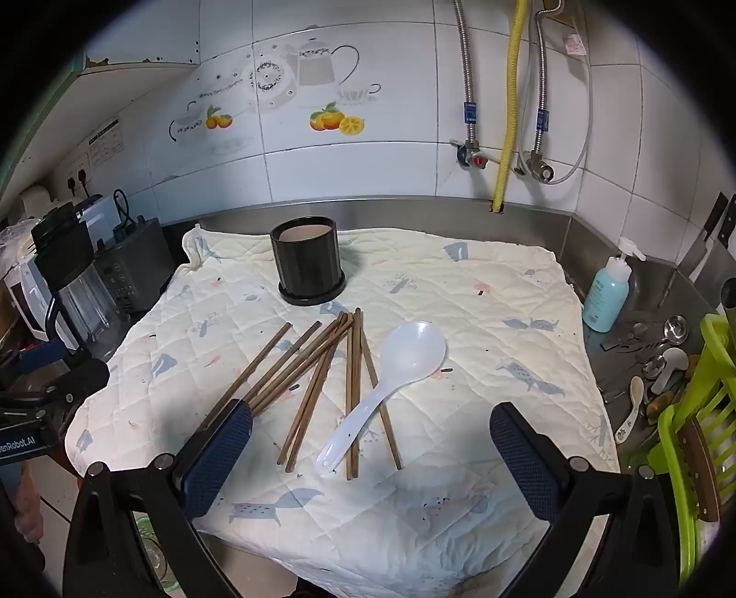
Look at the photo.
For the black pot at (305, 244), the width is 9.6 cm.
The camera's distance to the black pot at (305, 244) comes out to 37.5 cm.
The distance between the lens and the spoon at (412, 352) is 35.1 cm.
